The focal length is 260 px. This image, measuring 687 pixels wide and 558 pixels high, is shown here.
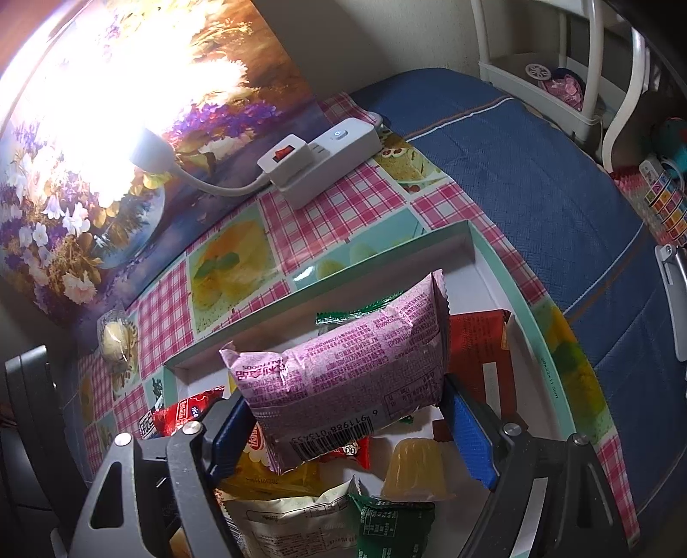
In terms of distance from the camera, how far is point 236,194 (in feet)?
0.712

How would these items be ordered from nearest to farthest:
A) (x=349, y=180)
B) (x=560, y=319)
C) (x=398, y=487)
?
(x=398, y=487), (x=560, y=319), (x=349, y=180)

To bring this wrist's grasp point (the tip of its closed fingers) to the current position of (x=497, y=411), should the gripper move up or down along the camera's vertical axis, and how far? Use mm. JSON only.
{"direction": "down", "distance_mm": 22}

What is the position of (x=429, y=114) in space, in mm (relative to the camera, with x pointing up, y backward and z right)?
(220, -241, 96)

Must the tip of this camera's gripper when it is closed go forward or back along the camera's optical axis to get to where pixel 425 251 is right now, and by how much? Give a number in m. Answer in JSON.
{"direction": "forward", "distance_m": 0.042}

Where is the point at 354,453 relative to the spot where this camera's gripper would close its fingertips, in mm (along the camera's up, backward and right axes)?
(-56, -13, 3)

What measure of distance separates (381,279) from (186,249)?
269 mm

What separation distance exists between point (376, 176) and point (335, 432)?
223 millimetres

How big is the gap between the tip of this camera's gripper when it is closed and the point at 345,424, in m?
0.039

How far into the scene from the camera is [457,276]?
0.174 meters

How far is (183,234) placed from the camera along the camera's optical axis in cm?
28.0

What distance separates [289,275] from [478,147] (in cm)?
22.3

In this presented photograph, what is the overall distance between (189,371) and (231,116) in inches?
10.45

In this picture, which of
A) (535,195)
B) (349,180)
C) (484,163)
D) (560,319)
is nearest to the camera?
(560,319)

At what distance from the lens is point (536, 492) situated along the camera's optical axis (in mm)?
106

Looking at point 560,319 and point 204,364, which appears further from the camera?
point 204,364

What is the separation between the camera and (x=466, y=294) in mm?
169

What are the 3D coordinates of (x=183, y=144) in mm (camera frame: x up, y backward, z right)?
(170, -205, -177)

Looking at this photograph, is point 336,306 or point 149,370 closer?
point 336,306

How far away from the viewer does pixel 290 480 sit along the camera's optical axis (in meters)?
0.136

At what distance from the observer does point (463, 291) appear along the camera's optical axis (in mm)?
170

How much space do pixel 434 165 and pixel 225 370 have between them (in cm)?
26.7

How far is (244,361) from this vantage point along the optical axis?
88 mm

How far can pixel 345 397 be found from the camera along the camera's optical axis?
8.8 centimetres

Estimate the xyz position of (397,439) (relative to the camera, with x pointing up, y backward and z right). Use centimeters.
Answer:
(-8.8, -15.2, 3.2)

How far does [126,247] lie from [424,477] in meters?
0.401

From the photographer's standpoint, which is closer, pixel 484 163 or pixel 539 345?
pixel 539 345
